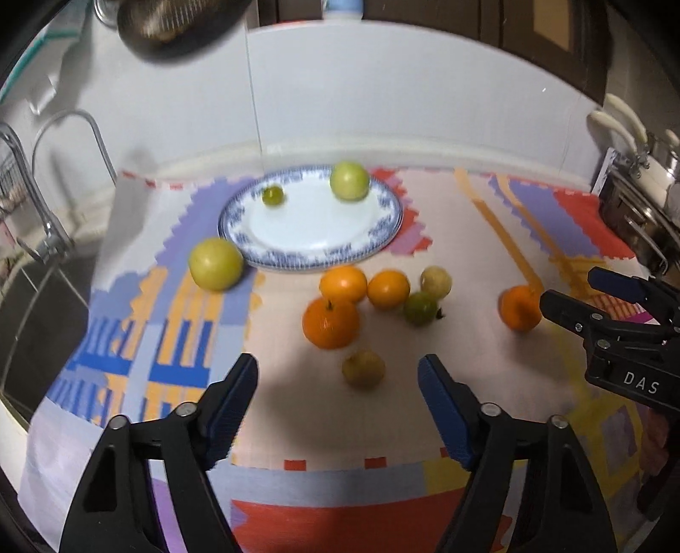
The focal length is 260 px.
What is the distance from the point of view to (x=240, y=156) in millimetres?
359

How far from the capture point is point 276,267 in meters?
0.23

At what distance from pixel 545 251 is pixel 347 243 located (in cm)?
26.6

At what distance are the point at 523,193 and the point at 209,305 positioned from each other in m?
0.50

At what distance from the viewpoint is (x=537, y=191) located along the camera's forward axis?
371mm

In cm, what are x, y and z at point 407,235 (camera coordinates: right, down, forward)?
(7.4, -4.5, 28.0)

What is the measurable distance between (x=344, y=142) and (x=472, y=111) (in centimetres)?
21.6

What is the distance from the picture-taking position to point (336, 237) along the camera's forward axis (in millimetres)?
273

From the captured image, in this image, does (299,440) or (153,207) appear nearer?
(299,440)

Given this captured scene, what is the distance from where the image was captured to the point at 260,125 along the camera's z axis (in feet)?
1.10

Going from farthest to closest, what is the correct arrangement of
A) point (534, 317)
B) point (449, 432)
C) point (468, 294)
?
point (468, 294), point (534, 317), point (449, 432)

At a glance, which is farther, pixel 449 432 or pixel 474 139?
pixel 474 139

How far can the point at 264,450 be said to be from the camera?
13.6 centimetres

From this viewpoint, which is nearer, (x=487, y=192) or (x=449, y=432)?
(x=449, y=432)

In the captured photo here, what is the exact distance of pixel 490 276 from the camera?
238 mm

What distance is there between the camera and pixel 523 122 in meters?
0.31

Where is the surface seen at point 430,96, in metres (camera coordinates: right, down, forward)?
(0.135, -0.271, 0.306)

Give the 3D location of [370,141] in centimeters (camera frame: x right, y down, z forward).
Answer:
(4.6, -20.8, 36.4)

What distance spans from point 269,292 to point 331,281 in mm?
62

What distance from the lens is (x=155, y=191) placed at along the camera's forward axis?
1.110ft

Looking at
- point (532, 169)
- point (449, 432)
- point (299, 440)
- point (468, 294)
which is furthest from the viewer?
point (532, 169)

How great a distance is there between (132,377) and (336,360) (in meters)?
0.18

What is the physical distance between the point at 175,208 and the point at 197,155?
0.316 feet
